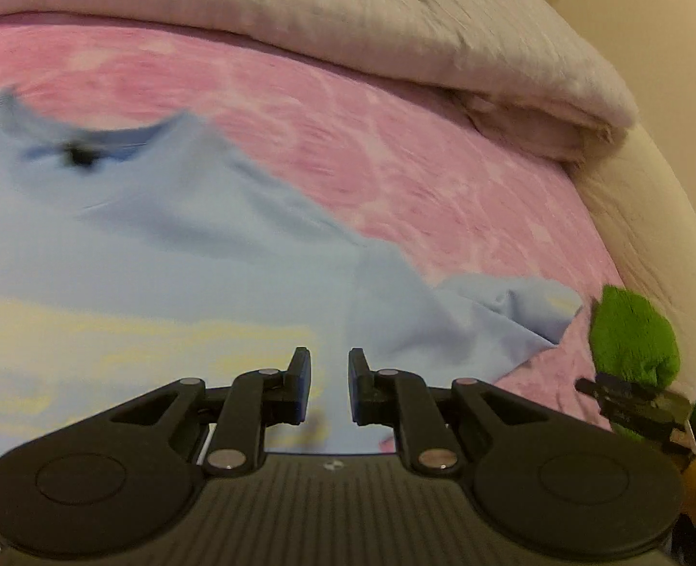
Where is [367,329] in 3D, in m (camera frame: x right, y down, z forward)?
(0.015, 0.037, 0.286)

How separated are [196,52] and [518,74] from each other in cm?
48.9

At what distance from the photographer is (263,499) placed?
52 mm

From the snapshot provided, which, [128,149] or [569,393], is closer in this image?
[128,149]

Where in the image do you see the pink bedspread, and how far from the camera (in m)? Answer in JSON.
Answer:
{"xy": [388, 154], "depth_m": 0.417}

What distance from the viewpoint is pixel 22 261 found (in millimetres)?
171

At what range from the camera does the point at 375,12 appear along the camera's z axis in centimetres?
40.1

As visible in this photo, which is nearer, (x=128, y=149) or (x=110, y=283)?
(x=110, y=283)

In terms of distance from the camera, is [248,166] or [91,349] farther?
[248,166]

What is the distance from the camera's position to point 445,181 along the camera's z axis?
0.453m

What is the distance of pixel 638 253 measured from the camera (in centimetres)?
64.7

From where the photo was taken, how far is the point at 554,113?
1.934 ft

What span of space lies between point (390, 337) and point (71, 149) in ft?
1.005

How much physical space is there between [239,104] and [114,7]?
0.778 ft

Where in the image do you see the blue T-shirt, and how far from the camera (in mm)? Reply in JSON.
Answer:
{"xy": [156, 260], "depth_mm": 226}

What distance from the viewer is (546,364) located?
0.390 metres

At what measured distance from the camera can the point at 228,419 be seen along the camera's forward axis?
2.98 inches

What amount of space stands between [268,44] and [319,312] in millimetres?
376

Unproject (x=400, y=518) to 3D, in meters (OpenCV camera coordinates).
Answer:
(0.009, 0.038, 0.049)
